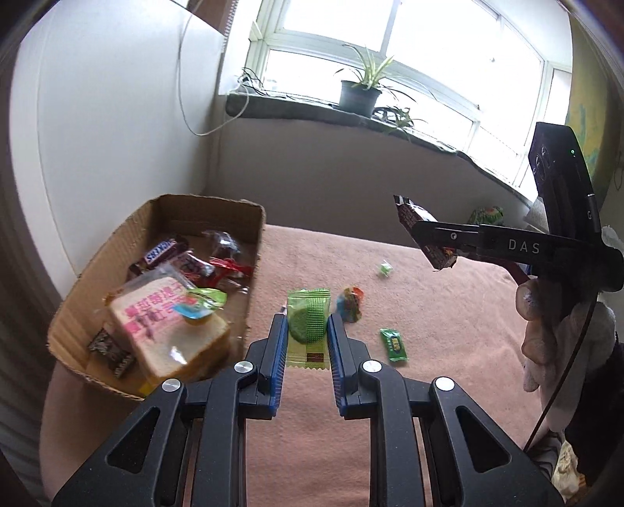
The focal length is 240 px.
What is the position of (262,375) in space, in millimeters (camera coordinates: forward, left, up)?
(74, 15, -40)

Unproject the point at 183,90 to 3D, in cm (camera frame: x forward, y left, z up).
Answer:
(36.7, 26.5, 36.2)

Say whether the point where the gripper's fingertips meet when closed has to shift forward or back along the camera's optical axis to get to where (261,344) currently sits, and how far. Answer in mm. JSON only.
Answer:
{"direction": "back", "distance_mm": 36}

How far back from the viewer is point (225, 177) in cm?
74.3

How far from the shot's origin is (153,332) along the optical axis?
0.156m

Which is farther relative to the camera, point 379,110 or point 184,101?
point 379,110

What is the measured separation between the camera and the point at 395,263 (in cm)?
38.7

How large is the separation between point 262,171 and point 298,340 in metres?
0.725

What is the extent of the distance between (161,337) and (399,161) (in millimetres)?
836

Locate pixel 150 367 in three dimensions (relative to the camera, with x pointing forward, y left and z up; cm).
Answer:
(13.1, 11.2, -7.7)

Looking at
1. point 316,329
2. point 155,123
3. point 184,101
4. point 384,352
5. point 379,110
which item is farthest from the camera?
point 379,110

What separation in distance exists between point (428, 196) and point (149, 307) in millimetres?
949

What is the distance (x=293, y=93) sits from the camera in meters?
1.194

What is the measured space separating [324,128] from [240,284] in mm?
601

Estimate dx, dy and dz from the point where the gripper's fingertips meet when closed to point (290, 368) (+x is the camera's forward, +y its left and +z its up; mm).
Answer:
(79, 16, -68)

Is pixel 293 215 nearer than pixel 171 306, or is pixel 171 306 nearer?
pixel 171 306

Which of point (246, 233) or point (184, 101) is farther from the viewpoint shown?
point (184, 101)

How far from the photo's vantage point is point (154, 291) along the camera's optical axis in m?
0.181

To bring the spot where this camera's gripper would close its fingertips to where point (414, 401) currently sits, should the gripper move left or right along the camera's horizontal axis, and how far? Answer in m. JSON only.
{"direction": "right", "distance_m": 0.035}

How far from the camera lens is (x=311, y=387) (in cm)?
19.7

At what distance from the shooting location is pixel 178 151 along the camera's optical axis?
455mm

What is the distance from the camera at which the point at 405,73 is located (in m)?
1.095

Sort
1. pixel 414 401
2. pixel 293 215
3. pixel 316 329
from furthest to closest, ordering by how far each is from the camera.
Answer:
1. pixel 293 215
2. pixel 316 329
3. pixel 414 401

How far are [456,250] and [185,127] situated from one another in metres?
0.582

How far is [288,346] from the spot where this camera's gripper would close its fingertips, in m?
0.023

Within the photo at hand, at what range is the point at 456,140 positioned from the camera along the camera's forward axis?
1.408 m

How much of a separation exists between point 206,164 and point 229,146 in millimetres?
96
